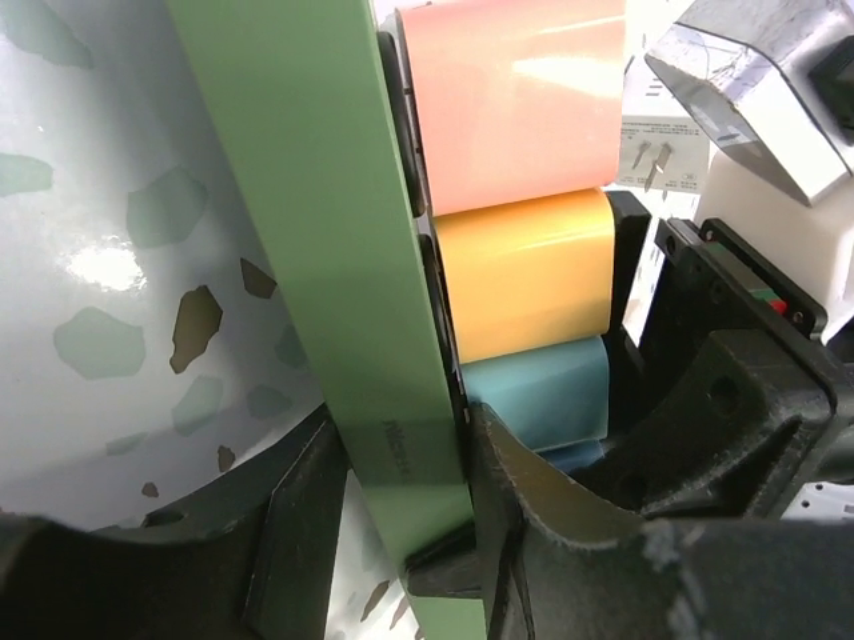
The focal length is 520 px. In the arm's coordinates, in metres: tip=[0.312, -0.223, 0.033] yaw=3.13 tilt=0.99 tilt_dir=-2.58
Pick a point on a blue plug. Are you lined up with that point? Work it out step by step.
Blue plug: at (541, 387)
Where the gripper would land if lowered straight down: (406, 410)
Offset right in the image ≈ 0.024 m
Offset up in the image ≈ 0.006 m
Image right, in the arm's axes = (cos(yaw), sin(yaw)) = (cos(3.13), sin(3.13)) = (-1.000, 0.012)
Image up, in the arm's axes = (-sin(yaw), cos(yaw)) = (-0.012, -1.000)
Move = offset right · image right + offset up · image up = 0.024 · (-1.000, 0.012) + 0.006 · (-0.012, -1.000) = (-0.024, -0.006) m
New position = tip + move = (0.312, -0.223) + (-0.024, -0.006) = (0.288, -0.229) m
Length of the move = √((-0.024)² + (-0.006)²) = 0.025 m
Lined up (within 0.02 m)? 0.025 ≥ 0.02, so no
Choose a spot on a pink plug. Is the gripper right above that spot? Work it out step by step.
Pink plug: at (515, 102)
Where the gripper would land if lowered straight down: (406, 410)
Offset right in the image ≈ 0.000 m
Offset up in the image ≈ 0.080 m
Image right, in the arm's axes = (cos(yaw), sin(yaw)) = (cos(3.13), sin(3.13)) = (-1.000, 0.012)
Image up, in the arm's axes = (-sin(yaw), cos(yaw)) = (-0.012, -1.000)
Move = offset right · image right + offset up · image up = 0.000 · (-1.000, 0.012) + 0.080 · (-0.012, -1.000) = (-0.001, -0.080) m
New position = tip + move = (0.312, -0.223) + (-0.001, -0.080) = (0.311, -0.303) m
Length of the move = √((-0.001)² + (-0.080)²) = 0.080 m
Lined up (within 0.02 m)? 0.080 ≥ 0.02, so no
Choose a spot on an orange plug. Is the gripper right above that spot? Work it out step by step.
Orange plug: at (526, 272)
Where the gripper would land if lowered straight down: (406, 410)
Offset right in the image ≈ 0.015 m
Offset up in the image ≈ 0.042 m
Image right, in the arm's axes = (cos(yaw), sin(yaw)) = (cos(3.13), sin(3.13)) = (-1.000, 0.012)
Image up, in the arm's axes = (-sin(yaw), cos(yaw)) = (-0.012, -1.000)
Move = offset right · image right + offset up · image up = 0.015 · (-1.000, 0.012) + 0.042 · (-0.012, -1.000) = (-0.016, -0.042) m
New position = tip + move = (0.312, -0.223) + (-0.016, -0.042) = (0.296, -0.265) m
Length of the move = √((-0.016)² + (-0.042)²) = 0.045 m
Lined up (within 0.02 m)? 0.045 ≥ 0.02, so no
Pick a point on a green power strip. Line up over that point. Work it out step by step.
Green power strip: at (307, 202)
Where the gripper would land if lowered straight down: (406, 410)
Offset right in the image ≈ -0.034 m
Offset up in the image ≈ 0.062 m
Image right, in the arm's axes = (cos(yaw), sin(yaw)) = (cos(3.13), sin(3.13)) = (-1.000, 0.012)
Image up, in the arm's axes = (-sin(yaw), cos(yaw)) = (-0.012, -1.000)
Move = offset right · image right + offset up · image up = -0.034 · (-1.000, 0.012) + 0.062 · (-0.012, -1.000) = (0.033, -0.062) m
New position = tip + move = (0.312, -0.223) + (0.033, -0.062) = (0.345, -0.285) m
Length of the move = √(0.033² + (-0.062)²) = 0.070 m
Lined up before the move (within 0.02 m)? 0.070 ≥ 0.02, so no
